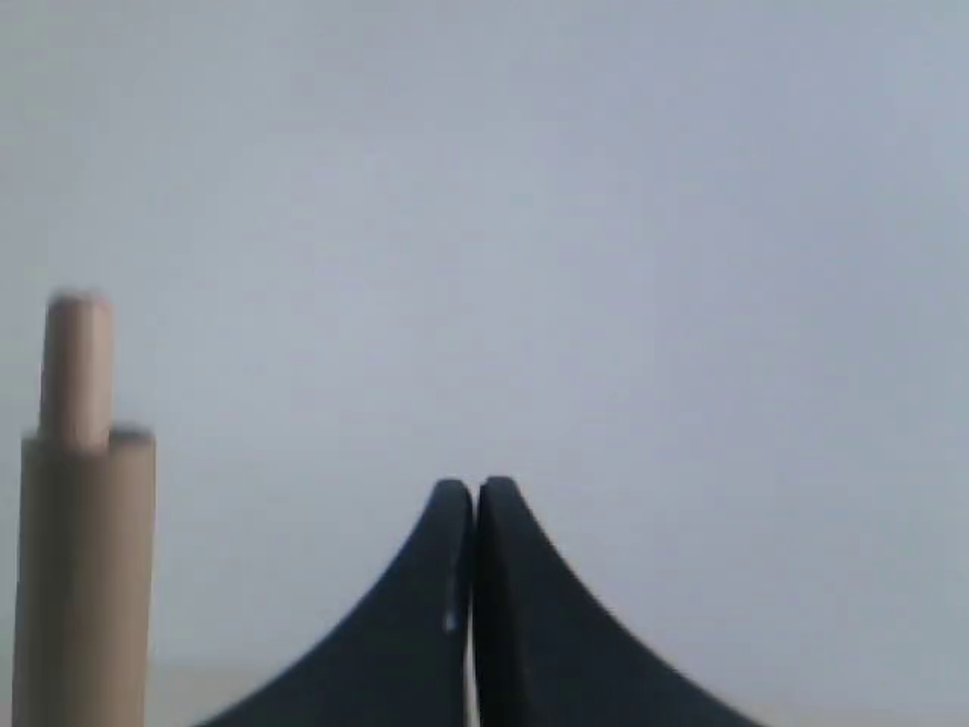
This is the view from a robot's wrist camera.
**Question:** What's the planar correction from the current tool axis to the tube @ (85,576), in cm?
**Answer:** 15.1 centimetres left, 11.9 centimetres down

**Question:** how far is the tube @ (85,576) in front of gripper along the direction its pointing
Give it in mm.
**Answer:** approx. 141 millimetres

